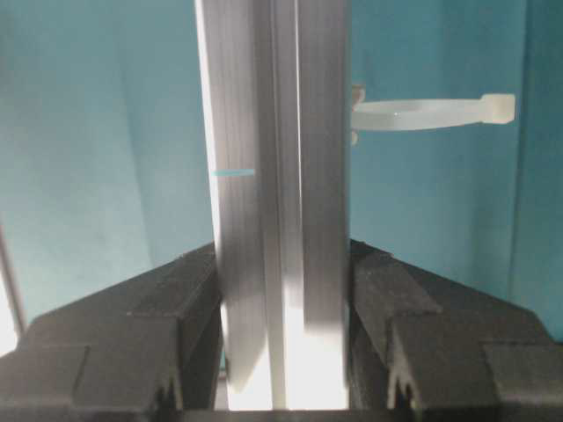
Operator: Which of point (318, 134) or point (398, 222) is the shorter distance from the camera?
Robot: point (318, 134)
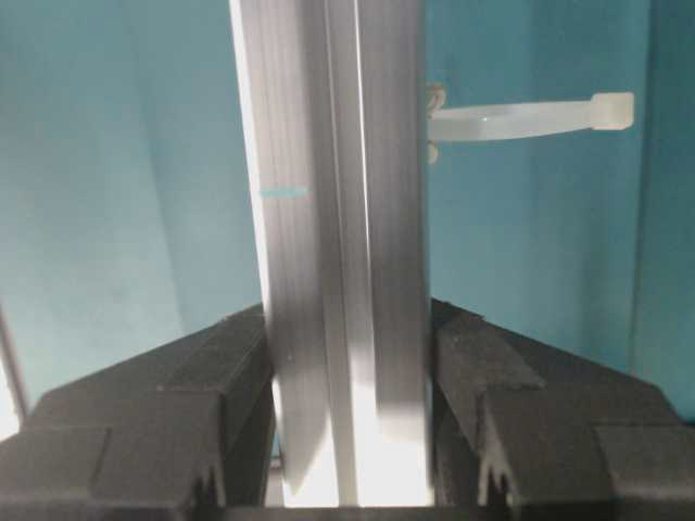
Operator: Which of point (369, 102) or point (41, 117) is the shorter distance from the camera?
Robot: point (369, 102)
